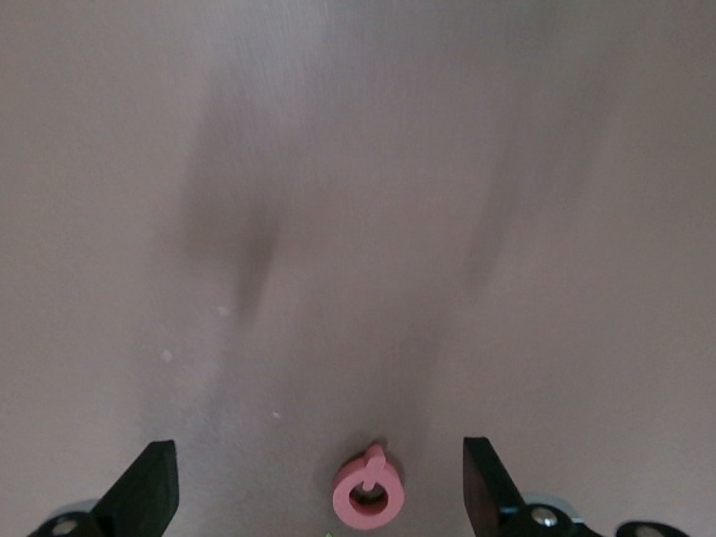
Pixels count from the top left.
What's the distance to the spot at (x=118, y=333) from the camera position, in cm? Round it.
20
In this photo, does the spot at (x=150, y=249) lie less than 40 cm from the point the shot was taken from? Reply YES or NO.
YES
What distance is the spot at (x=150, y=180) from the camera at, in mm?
189
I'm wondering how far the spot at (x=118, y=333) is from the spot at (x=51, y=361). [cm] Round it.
3
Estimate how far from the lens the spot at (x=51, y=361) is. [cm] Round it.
20
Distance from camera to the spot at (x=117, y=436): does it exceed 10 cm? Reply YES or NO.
YES
